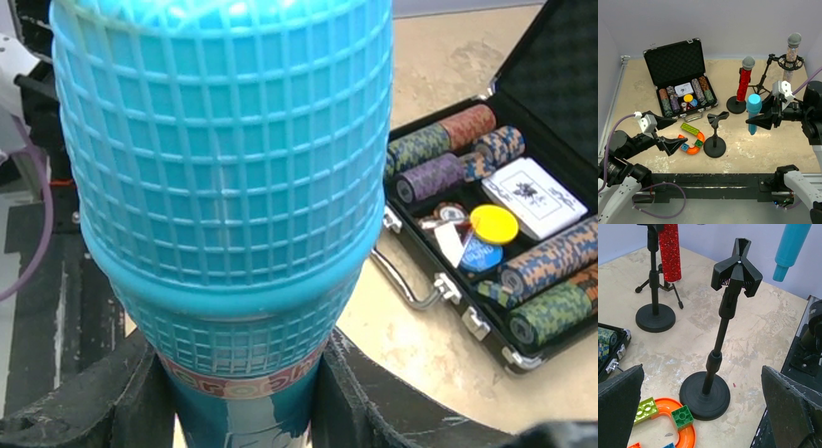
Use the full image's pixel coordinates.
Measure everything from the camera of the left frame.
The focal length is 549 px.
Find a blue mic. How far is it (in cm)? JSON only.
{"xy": [220, 200], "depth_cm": 5.7}
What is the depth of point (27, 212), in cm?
62.1
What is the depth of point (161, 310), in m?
0.074
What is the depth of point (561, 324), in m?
0.496
